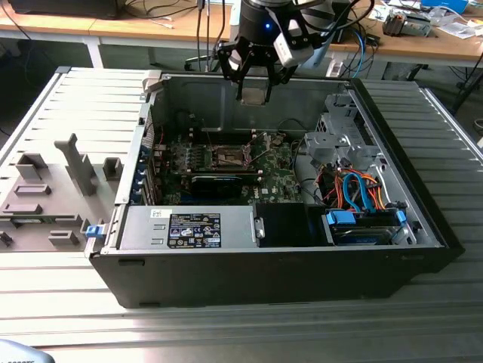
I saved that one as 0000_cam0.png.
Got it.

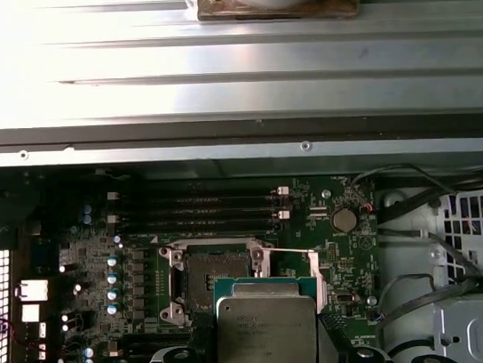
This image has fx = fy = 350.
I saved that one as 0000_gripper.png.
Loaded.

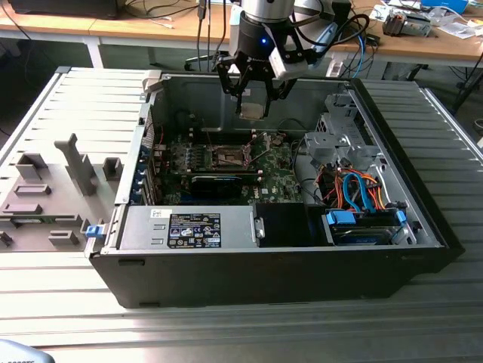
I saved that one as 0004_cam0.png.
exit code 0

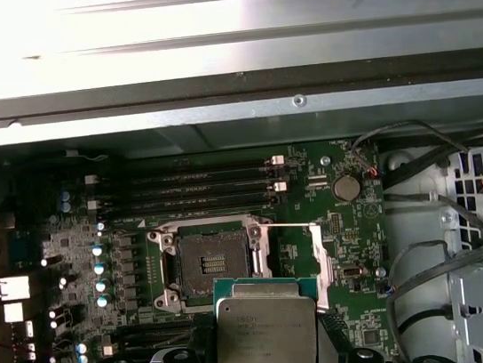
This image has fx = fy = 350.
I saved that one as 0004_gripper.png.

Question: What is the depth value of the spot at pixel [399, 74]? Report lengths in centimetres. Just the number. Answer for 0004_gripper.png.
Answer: 13.9

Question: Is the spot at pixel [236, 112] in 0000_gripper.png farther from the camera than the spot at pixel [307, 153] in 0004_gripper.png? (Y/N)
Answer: Y

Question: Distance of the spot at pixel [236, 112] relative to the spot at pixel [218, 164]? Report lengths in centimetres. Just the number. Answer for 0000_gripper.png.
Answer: 9.6

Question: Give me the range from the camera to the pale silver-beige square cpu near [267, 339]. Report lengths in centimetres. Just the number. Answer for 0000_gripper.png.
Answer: 14.3

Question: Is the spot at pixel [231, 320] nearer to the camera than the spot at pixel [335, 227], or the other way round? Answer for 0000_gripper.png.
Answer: spot at pixel [231, 320]

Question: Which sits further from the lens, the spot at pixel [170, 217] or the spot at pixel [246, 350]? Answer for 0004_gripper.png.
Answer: spot at pixel [170, 217]

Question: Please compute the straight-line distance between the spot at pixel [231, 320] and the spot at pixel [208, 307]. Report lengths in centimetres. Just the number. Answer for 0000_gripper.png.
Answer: 16.7

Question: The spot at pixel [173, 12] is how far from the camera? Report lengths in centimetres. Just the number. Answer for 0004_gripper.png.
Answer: 30.7

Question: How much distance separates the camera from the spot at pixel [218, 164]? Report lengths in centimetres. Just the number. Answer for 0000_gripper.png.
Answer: 25.8

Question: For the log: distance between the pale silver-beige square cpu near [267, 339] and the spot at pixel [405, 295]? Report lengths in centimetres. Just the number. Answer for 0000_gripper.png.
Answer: 22.2

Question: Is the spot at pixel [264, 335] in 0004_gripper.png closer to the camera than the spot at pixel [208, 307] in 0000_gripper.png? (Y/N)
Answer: Y

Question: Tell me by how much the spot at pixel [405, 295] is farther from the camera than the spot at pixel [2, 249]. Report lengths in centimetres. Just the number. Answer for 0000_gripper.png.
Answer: 4.1

